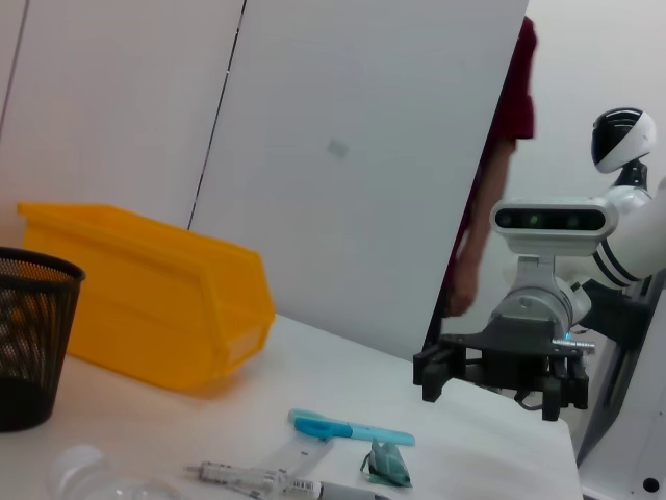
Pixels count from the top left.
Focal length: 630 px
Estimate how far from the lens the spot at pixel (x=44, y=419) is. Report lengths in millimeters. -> 445 mm
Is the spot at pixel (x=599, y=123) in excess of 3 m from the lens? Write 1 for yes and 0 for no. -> 0
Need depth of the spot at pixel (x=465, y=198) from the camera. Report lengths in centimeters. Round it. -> 91 cm
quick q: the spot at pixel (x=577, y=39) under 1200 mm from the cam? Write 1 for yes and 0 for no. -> 0
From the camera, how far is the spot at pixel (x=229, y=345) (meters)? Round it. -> 0.54 m
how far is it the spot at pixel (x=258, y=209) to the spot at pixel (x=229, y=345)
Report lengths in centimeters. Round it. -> 47 cm
